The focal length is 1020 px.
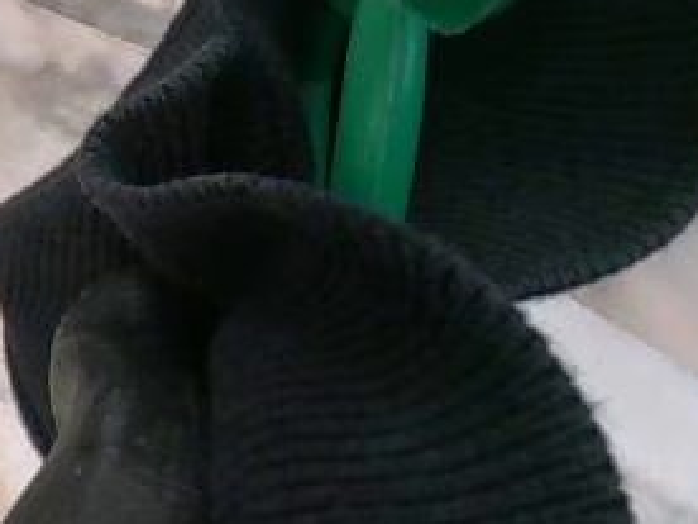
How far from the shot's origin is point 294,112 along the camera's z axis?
87 millimetres

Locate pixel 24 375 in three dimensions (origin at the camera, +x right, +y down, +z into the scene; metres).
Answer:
(-0.037, 0.013, 0.111)

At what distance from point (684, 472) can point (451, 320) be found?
80.0 centimetres

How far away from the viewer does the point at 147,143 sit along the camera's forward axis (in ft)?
0.283

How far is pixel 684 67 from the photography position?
0.082 metres

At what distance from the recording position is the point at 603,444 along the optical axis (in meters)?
0.061

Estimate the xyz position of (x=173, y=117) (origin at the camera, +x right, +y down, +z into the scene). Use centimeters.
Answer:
(-1.5, -1.2, 8.6)

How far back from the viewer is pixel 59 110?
95.7 centimetres

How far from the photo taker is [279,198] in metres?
0.068

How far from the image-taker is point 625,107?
0.281 feet

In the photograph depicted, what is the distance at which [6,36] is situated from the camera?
3.311 feet

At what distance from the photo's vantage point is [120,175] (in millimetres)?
86

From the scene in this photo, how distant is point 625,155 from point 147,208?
0.128 ft

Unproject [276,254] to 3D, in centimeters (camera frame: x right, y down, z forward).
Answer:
(-0.5, 0.0, 7.1)
